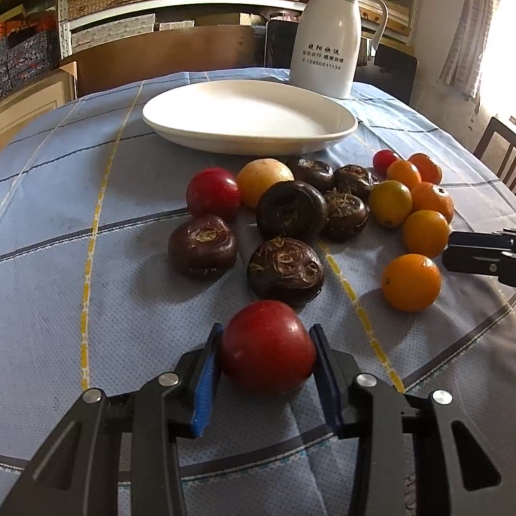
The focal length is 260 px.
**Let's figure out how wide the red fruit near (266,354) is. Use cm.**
3.7 centimetres.

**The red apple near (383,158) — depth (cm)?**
24.0 centimetres.

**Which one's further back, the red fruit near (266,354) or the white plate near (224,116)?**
The white plate.

